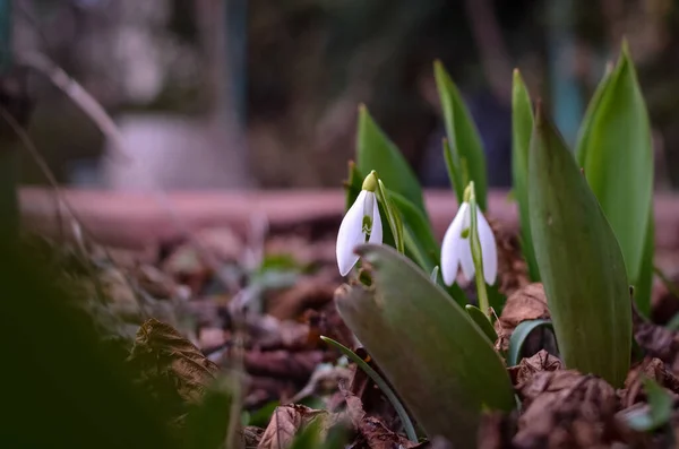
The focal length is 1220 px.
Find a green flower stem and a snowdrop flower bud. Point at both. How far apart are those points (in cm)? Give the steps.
Green flower stem: pixel (478, 253), depth ~ 32.3 cm
Snowdrop flower bud: pixel (359, 225), depth ~ 31.1 cm
Offset across the image ~ 3.3 cm
Depth offset = 32.3 - 31.1 = 1.2 cm
Total distance = sqrt(offset across the image**2 + depth offset**2) = sqrt(3.3**2 + 1.2**2) = 3.5 cm
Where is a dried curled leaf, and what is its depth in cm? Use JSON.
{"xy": [171, 364], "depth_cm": 30.7}
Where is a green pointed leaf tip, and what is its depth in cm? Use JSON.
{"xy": [578, 261], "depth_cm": 28.7}
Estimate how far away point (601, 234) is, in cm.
28.6
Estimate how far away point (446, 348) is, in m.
0.270
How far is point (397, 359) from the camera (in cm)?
27.2
